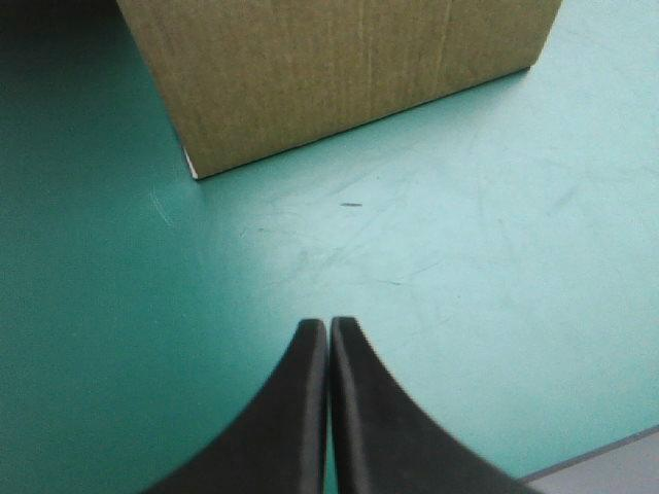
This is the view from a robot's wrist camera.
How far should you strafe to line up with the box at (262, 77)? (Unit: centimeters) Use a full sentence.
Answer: Relative to the jaws, the side-to-side position of the box at (262, 77) is 2.4 centimeters to the left.
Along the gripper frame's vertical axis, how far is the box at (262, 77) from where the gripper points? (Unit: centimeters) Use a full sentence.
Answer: The gripper's vertical error to the box at (262, 77), expressed in its own frame, is 5.5 centimeters up.
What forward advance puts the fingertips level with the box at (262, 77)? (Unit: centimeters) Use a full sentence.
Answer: Along the tool axis, the box at (262, 77) sits beyond the tool tip by 9.2 centimeters.
